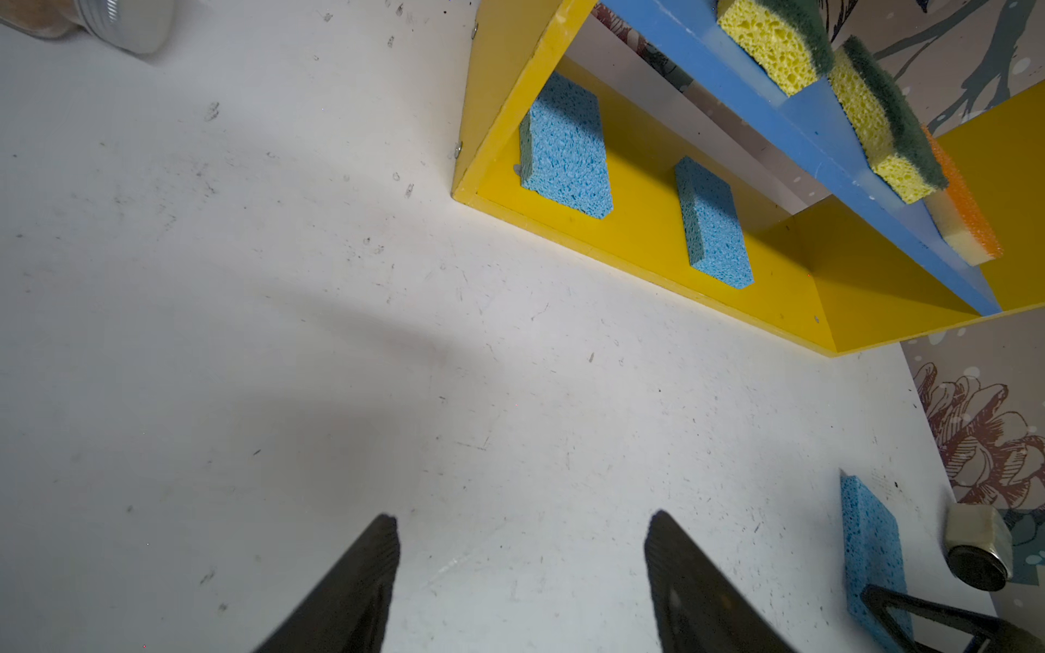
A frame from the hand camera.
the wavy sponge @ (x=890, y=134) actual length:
12.2 centimeters.
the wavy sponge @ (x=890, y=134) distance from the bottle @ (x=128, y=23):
42.5 centimeters.
